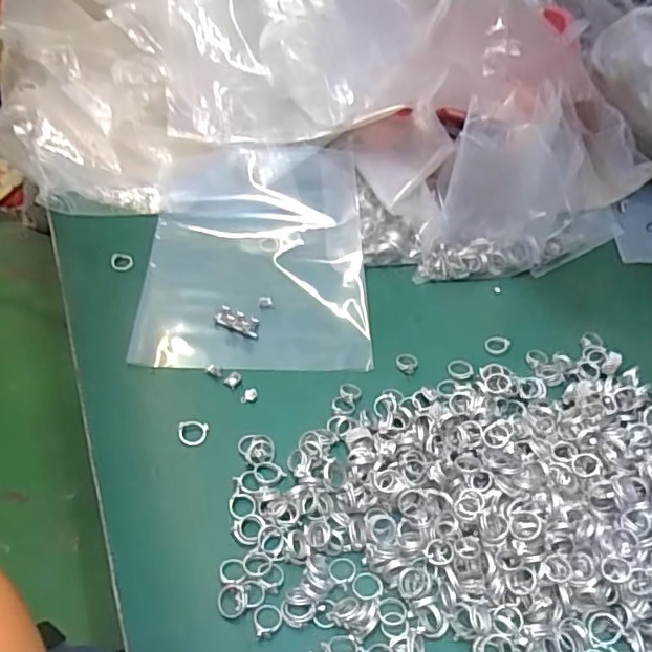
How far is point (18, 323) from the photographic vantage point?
5.185 feet

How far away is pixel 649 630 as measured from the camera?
40.8 centimetres

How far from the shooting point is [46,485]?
1.26m

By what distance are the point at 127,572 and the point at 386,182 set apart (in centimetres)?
51.3

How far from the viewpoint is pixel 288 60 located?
0.80 m

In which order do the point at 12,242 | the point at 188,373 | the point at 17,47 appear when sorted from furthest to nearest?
the point at 12,242 > the point at 17,47 > the point at 188,373

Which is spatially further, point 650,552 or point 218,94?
point 218,94

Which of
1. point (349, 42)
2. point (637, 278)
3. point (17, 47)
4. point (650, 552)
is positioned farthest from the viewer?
point (17, 47)

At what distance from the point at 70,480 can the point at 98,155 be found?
2.522ft

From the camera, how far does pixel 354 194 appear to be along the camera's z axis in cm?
73.5

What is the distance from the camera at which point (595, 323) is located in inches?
25.13

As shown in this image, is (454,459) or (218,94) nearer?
(454,459)

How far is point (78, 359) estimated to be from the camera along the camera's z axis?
0.56m

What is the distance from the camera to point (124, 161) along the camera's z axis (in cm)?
77.3

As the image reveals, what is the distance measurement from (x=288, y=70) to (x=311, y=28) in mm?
52

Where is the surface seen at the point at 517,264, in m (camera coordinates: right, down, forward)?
(0.203, -0.062, 0.682)

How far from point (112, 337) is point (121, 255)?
11.3cm

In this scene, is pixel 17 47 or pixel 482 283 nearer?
pixel 482 283

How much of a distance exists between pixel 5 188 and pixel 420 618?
190.8 centimetres

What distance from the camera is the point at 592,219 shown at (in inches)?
29.25

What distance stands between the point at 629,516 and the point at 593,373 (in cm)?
17.2

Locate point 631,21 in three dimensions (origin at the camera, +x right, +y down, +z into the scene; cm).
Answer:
(38.5, -38.0, 84.7)

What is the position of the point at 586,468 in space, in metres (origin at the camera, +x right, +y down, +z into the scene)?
(0.200, 0.110, 0.476)
